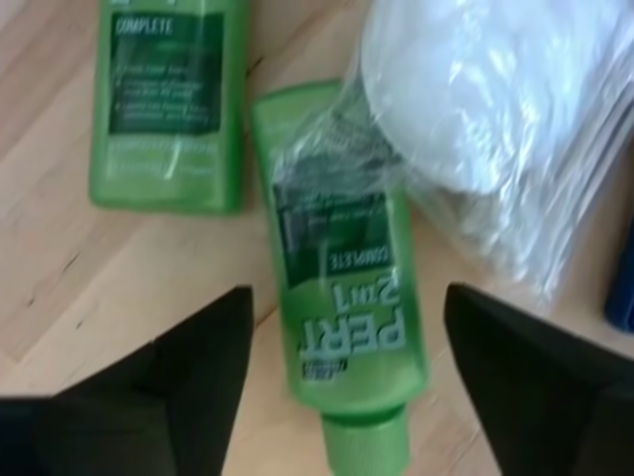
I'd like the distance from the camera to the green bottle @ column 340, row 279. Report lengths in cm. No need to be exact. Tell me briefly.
Somewhere near 10 cm.
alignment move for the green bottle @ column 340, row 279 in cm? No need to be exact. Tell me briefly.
1 cm left and 1 cm up to line up with the green bottle @ column 340, row 279.
